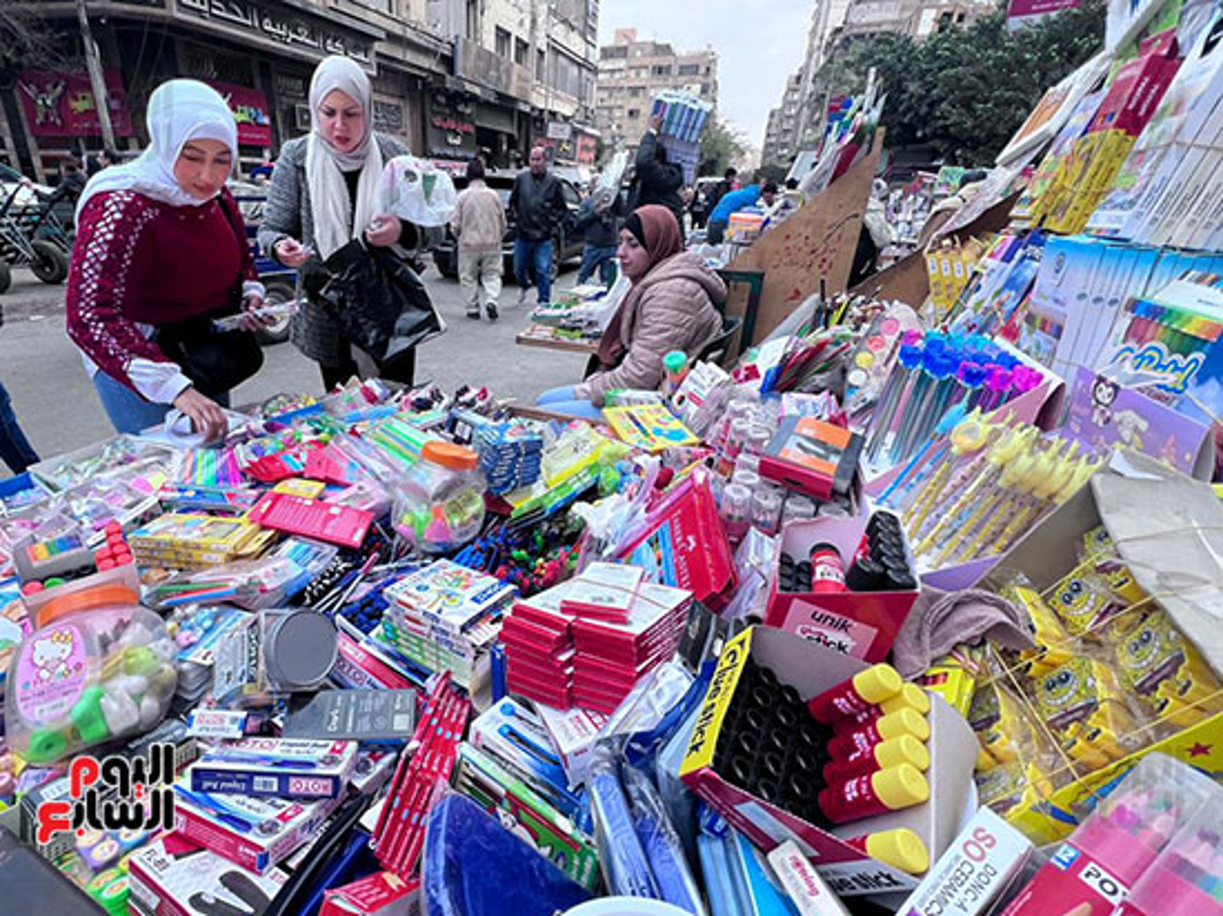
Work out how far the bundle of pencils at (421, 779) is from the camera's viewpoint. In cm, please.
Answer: 56 cm
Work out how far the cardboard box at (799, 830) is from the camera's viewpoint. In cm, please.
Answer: 44 cm
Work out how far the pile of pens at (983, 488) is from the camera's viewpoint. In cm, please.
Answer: 68 cm
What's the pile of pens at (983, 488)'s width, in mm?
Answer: 184 mm
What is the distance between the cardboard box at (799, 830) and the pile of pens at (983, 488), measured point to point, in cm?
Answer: 40 cm
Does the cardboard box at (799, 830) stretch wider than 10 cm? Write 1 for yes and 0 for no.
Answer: 1
